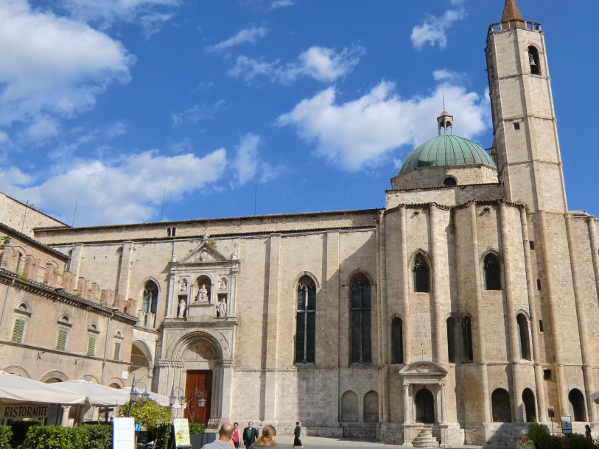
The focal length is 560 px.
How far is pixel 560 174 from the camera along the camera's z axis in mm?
36000

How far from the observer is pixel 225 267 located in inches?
1556

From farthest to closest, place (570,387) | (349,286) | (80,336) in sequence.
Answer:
(349,286) > (570,387) > (80,336)

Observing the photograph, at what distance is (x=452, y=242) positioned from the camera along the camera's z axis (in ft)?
112

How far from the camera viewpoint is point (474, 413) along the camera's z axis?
30.4 meters

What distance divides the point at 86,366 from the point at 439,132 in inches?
1346

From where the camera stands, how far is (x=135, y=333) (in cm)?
3759

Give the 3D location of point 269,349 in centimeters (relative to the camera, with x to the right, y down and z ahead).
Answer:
(-193, 813, 3689)

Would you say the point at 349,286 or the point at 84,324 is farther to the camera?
the point at 349,286

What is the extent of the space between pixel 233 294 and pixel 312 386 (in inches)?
324

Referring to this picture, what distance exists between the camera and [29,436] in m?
14.4

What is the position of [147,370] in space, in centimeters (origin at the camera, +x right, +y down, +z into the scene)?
(-1014, 979, 3854)

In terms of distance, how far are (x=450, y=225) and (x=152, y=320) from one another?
2141 cm

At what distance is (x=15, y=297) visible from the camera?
22.2 meters

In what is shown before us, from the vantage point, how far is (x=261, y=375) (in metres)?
36.8

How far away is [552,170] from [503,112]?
5.22 metres

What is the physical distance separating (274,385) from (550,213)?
2047cm

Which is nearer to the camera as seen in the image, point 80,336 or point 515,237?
point 80,336

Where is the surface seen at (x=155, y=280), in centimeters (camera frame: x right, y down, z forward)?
(-1033, 403, 4105)

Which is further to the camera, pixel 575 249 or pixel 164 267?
pixel 164 267

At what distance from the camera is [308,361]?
3680 centimetres

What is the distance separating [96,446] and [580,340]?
27148 millimetres

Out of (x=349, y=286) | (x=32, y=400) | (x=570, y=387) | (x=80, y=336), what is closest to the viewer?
(x=32, y=400)
